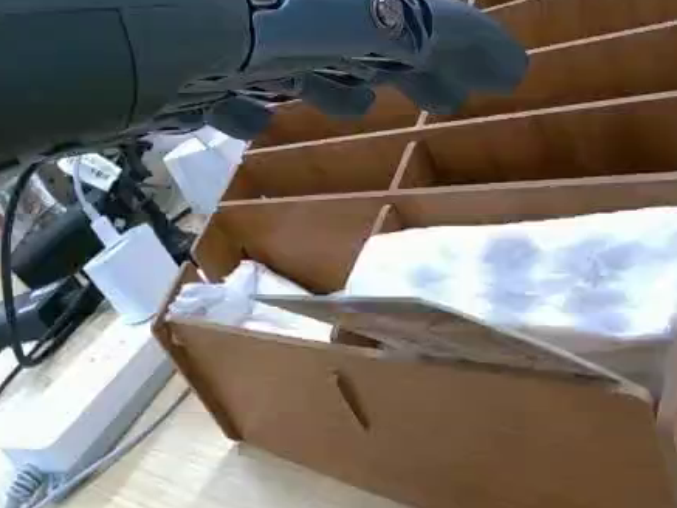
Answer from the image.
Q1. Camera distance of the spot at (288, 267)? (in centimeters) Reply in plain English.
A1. The distance from the camera to the spot at (288, 267) is 26.3 cm.

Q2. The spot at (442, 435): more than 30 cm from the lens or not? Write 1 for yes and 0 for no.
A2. 0

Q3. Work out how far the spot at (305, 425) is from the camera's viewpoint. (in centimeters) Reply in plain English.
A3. The range from the camera to the spot at (305, 425) is 22.3 cm.

